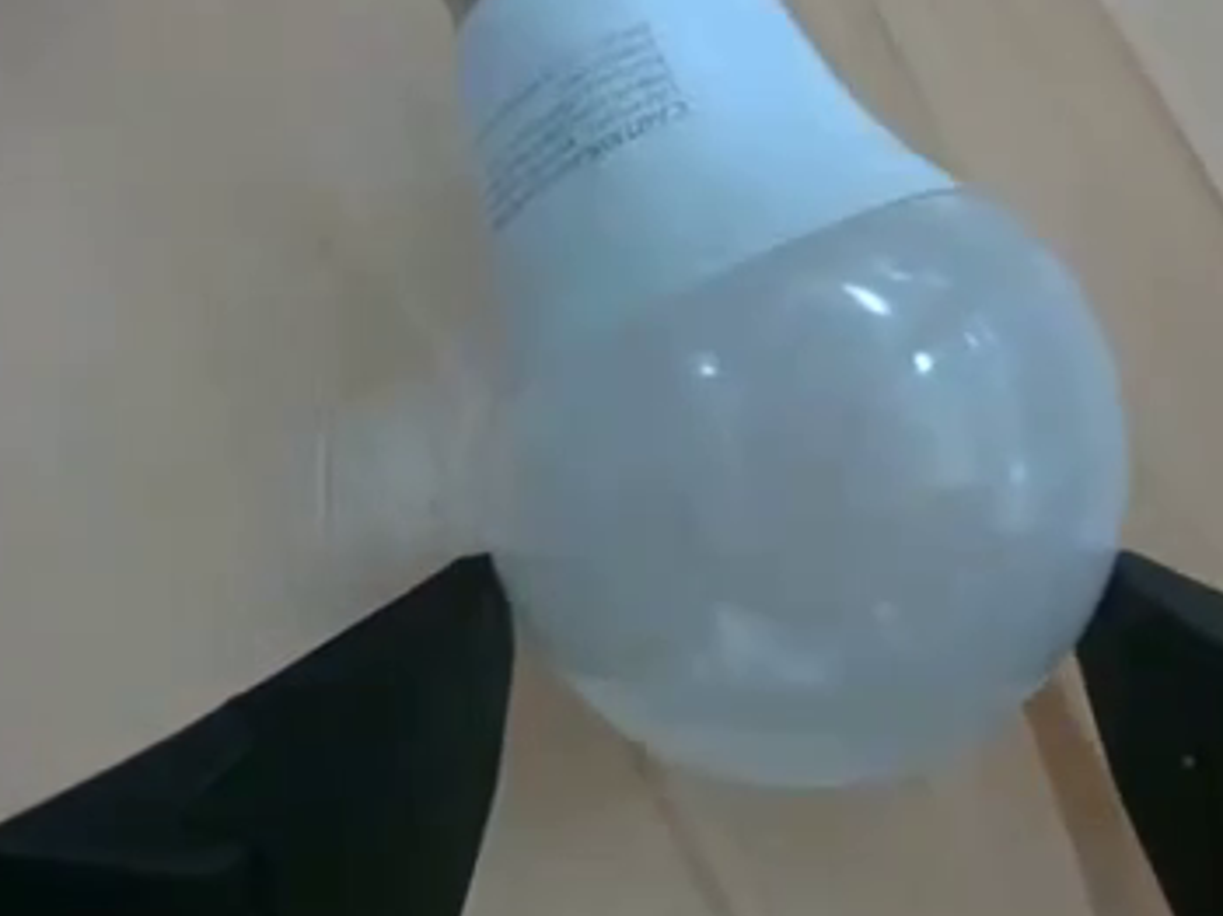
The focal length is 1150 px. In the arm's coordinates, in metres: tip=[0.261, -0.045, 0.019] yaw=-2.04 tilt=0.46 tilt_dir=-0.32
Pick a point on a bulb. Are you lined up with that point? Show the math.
Bulb: at (784, 473)
Where the gripper would land: (839, 614)
Offset right in the picture ≈ -0.005 m
Offset up in the picture ≈ 0.012 m
Picture right, in the arm's axes = (cos(yaw), sin(yaw)) = (cos(-2.04), sin(-2.04)) = (-0.452, -0.892)
Picture up, in the arm's axes = (-sin(yaw), cos(yaw)) = (0.892, -0.452)
Move = offset right × picture right + offset up × picture up = -0.005 × (-0.452, -0.892) + 0.012 × (0.892, -0.452) = (0.013, -0.001) m
Target = tip + move = (0.261, -0.045) + (0.013, -0.001) = (0.274, -0.046) m
Distance to move = √(0.013² + (-0.001)²) = 0.013 m
Lined up (within 0.02 m)? 0.013 < 0.02, so yes
